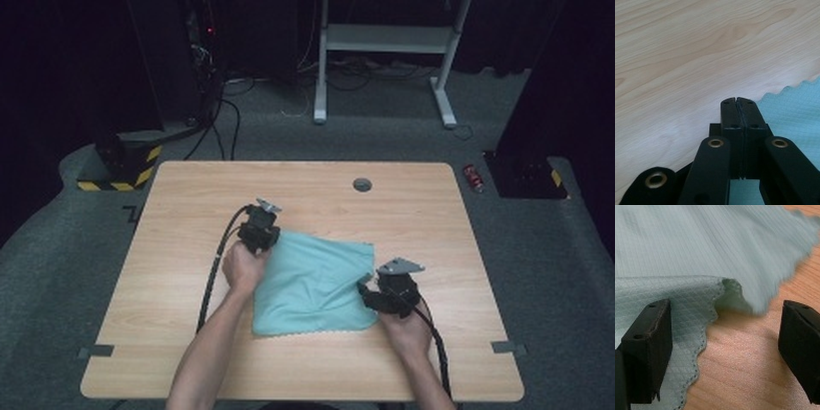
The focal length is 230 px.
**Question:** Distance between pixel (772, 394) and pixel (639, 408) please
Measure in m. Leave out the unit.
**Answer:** 0.055

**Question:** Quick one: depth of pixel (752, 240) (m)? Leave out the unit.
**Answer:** 0.143

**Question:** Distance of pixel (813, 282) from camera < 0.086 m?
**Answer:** no

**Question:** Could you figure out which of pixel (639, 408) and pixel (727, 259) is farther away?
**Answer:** pixel (727, 259)

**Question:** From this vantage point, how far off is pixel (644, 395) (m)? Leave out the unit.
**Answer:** 0.068

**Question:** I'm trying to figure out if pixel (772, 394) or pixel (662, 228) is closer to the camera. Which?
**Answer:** pixel (772, 394)

